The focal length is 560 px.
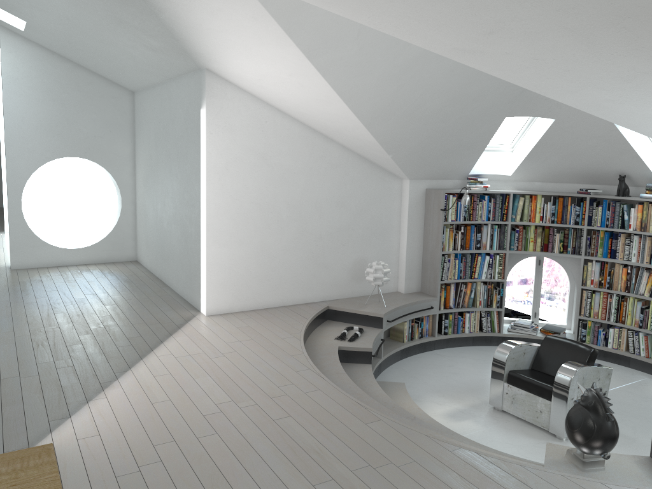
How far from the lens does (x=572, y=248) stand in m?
7.18

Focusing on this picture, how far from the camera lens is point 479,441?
497 cm

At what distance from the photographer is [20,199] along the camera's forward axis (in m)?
8.02

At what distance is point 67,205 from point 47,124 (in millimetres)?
4319

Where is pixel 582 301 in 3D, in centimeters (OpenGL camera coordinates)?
(325, -94, -716)

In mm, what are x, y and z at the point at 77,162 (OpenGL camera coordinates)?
(-5281, 1378, -11988)

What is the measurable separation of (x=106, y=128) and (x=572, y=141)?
6.48 meters

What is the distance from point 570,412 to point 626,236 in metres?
3.97

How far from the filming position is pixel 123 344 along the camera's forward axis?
17.0 feet

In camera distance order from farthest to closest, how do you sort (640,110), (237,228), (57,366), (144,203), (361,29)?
(144,203) > (237,228) > (57,366) > (361,29) > (640,110)

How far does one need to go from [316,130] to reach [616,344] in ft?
14.8

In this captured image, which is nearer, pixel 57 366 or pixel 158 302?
pixel 57 366

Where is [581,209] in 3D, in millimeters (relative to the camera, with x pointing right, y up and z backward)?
(3214, 231, -7096)

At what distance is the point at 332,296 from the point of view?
6921 millimetres

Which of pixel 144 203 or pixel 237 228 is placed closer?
pixel 237 228

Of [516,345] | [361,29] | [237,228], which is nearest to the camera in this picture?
[361,29]

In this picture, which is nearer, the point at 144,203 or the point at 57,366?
the point at 57,366

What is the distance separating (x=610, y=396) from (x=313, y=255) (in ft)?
11.7

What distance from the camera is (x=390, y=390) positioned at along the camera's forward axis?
557 centimetres

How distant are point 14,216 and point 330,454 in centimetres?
660

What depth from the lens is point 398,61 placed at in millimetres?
4742

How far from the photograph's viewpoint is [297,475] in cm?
316

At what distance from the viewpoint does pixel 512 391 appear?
5.42 meters
